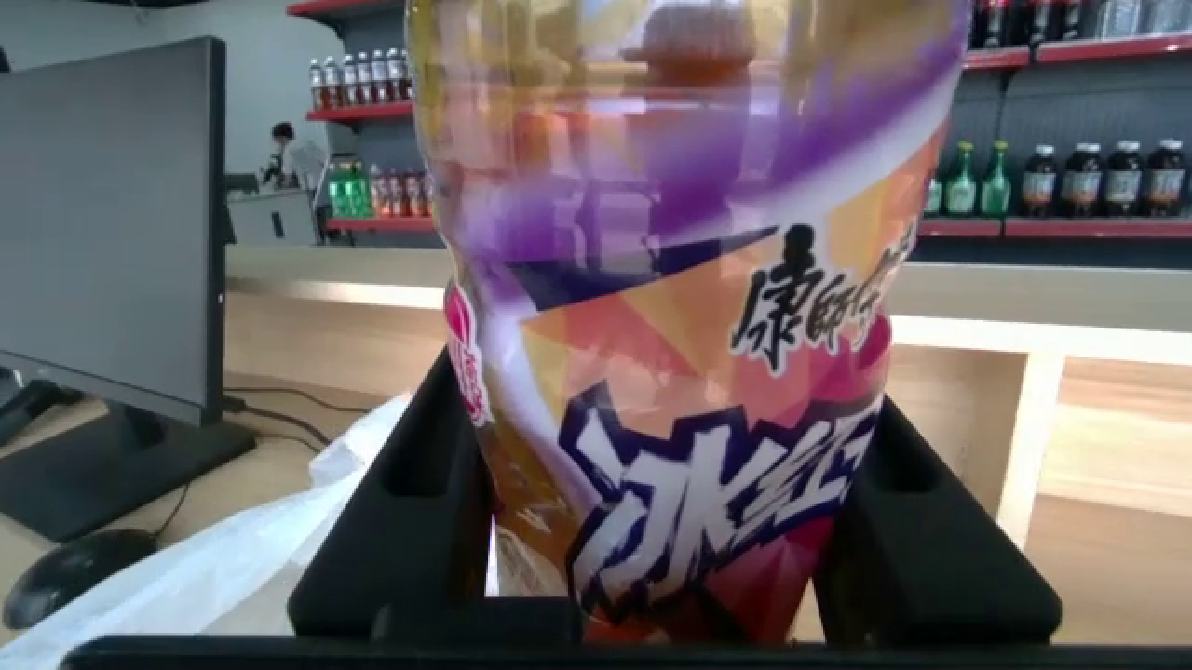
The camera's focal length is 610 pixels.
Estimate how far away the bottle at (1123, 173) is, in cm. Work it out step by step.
Physical size ≈ 18.1 cm
Edges: (1121, 217), (1126, 143)
Apparent size = √((1126 - 1121)² + (217 - 143)²) = 74 px
Distance = focal length · physical size / apparent size = 610 · 18.1 / 74 = 149.2 cm
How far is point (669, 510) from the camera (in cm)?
7.4
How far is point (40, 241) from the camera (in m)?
0.52
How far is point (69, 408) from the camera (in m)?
0.72
